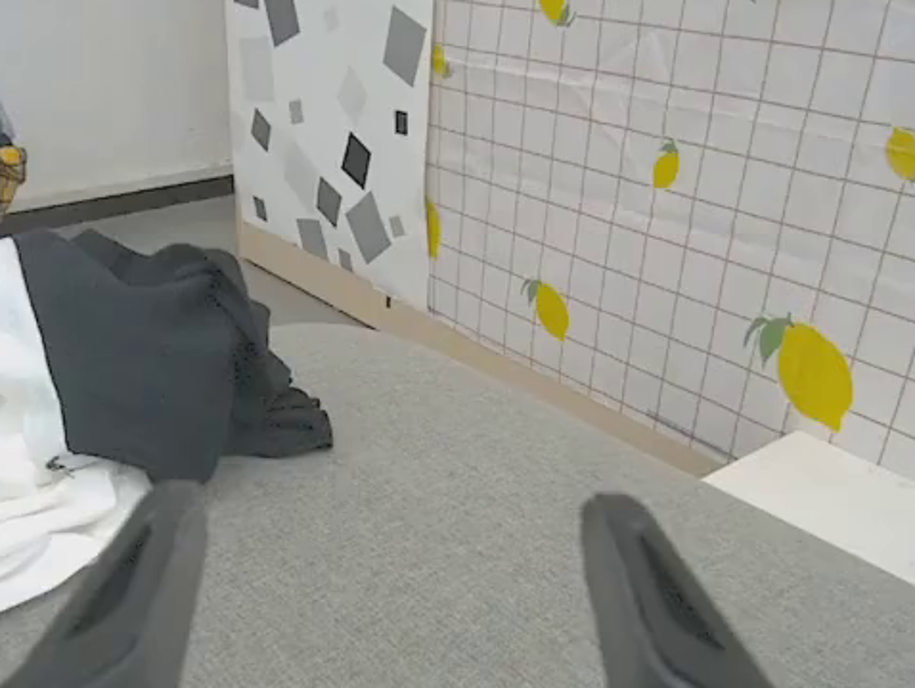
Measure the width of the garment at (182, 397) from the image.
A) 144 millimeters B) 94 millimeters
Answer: B) 94 millimeters
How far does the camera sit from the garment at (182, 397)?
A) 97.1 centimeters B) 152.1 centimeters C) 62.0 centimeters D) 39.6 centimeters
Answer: D) 39.6 centimeters
